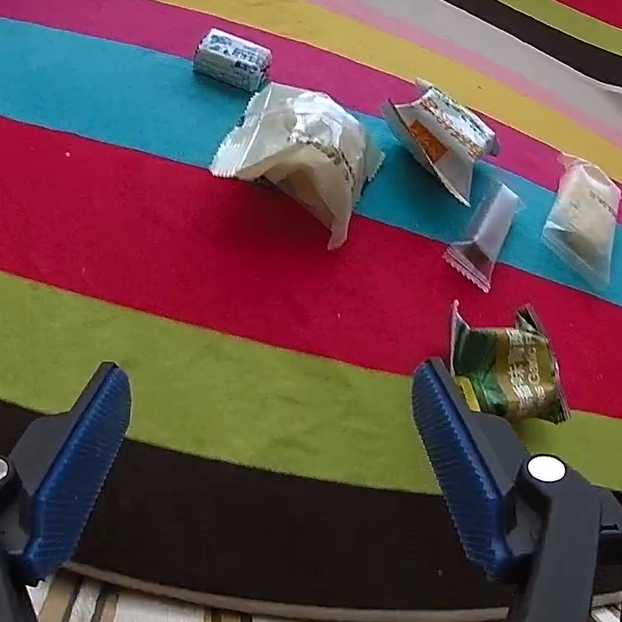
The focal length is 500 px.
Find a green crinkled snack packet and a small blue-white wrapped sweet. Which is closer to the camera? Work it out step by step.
Green crinkled snack packet: at (511, 370), depth ≈ 17.6 cm
Small blue-white wrapped sweet: at (232, 58), depth ≈ 22.2 cm
Compare the depths: 17.6 < 22.2
Closer: green crinkled snack packet
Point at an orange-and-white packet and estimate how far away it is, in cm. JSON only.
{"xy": [441, 136], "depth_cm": 21.8}
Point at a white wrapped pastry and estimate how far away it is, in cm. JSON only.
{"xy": [306, 156], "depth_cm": 18.4}
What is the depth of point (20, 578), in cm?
4.9
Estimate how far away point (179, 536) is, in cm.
13.3
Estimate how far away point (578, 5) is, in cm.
40.0
